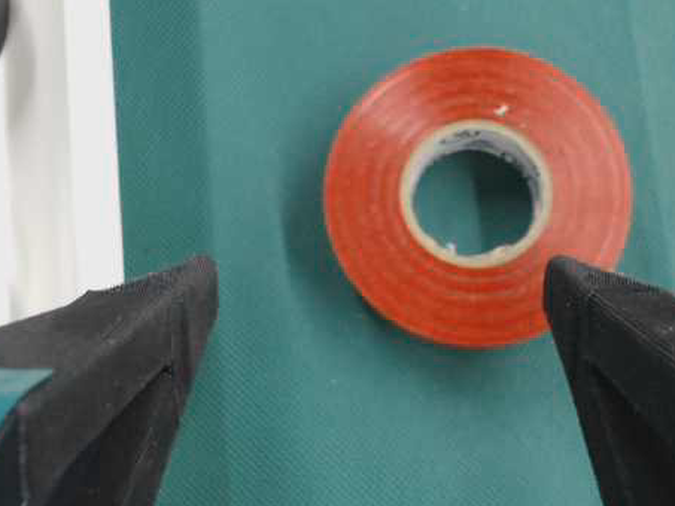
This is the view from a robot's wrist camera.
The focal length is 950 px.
Camera-to-spot at pixel (201, 337) range?
=> 6.3 in
Can you tell how far the spot at pixel (607, 404) is from the camera?
=> 5.3 in
How far does the spot at pixel (318, 210) lie from the point of view of this shot?
=> 9.7 in
